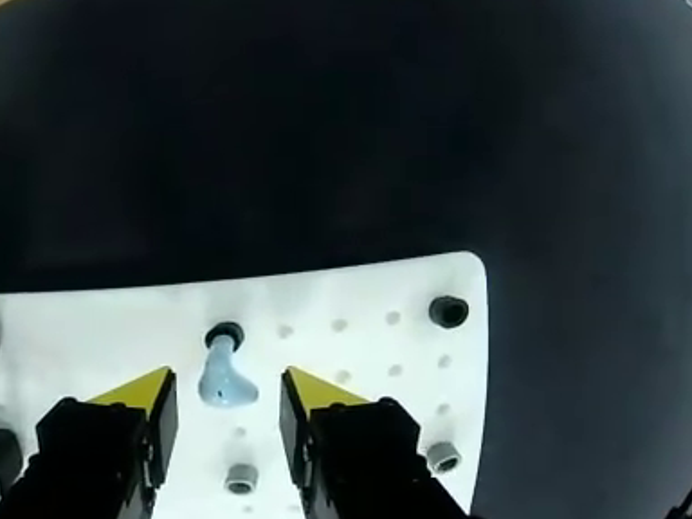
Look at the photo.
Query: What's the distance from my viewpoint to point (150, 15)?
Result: About 0.13 m.
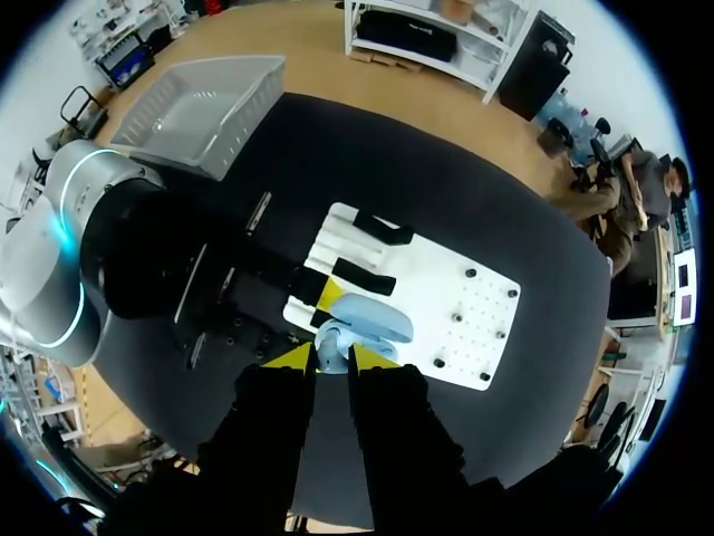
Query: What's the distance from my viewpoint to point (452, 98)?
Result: About 1.25 m.
